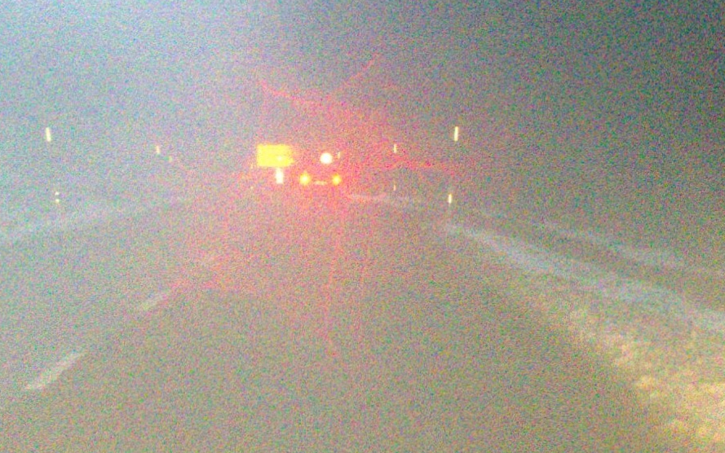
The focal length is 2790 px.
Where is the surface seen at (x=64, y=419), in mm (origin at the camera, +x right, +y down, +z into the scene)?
(-1544, 995, 14497)

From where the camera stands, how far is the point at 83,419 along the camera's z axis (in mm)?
14675

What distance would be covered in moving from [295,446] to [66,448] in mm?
1158

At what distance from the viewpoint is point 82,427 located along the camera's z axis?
14187 mm

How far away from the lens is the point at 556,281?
29337 millimetres

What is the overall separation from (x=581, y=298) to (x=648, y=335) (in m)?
4.89

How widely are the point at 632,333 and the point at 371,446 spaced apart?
761cm

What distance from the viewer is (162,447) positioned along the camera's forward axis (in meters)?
13.3

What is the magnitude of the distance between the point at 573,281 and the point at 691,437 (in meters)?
15.7

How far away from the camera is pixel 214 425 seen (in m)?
14.7

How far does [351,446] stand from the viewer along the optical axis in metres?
13.9

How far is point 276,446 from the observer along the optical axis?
44.7 feet

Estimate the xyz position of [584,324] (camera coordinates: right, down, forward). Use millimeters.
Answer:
(1902, 836, 24054)

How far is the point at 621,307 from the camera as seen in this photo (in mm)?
24709

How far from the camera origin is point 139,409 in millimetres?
15060

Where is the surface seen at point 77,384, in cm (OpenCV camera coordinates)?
(-169, 92, 1649)

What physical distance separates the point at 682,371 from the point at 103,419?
470cm
